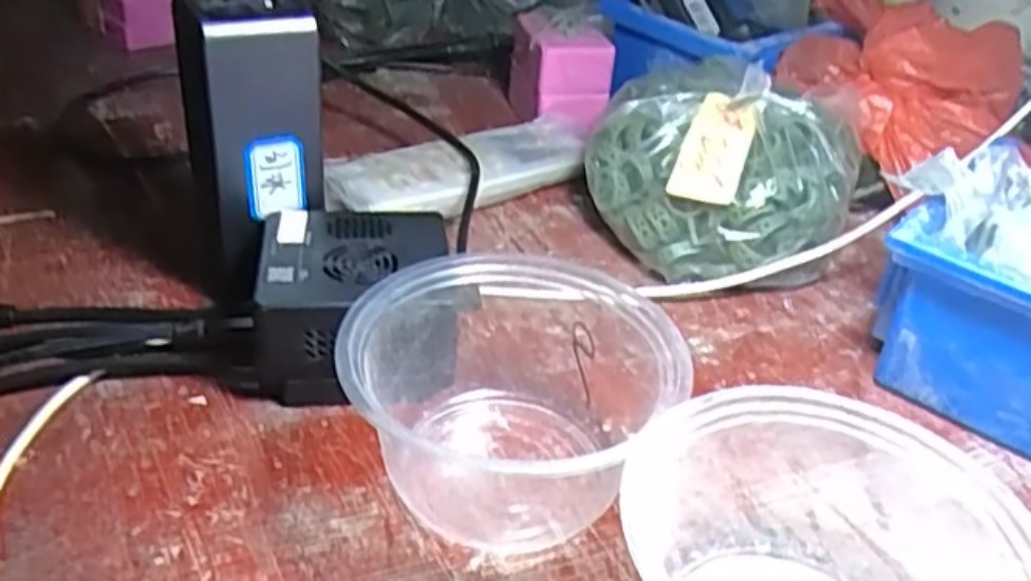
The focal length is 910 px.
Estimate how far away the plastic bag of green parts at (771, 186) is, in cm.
47.8
